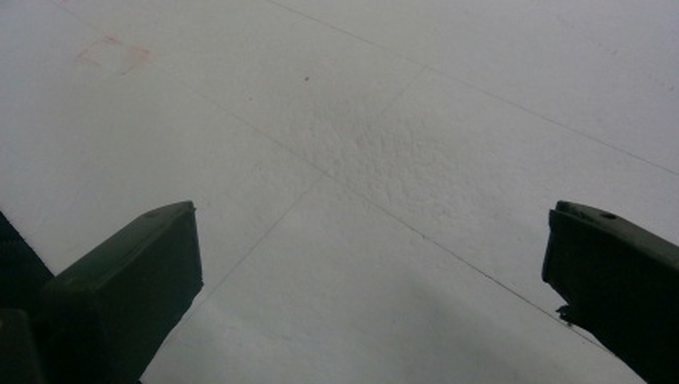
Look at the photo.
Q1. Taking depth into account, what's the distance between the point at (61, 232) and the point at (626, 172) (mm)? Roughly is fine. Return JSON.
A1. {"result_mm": 263}

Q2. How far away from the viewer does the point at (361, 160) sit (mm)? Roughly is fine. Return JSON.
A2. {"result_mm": 171}

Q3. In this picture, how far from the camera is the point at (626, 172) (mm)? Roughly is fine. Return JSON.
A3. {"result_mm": 159}

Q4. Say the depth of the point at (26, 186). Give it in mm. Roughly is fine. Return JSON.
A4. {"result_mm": 175}

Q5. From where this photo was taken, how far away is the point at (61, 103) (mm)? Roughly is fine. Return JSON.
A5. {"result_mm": 205}

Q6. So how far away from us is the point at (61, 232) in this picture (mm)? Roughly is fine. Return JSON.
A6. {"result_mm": 160}

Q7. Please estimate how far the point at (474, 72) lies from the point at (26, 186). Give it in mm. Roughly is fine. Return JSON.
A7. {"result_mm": 245}

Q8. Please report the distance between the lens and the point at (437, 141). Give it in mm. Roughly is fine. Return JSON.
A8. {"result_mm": 174}

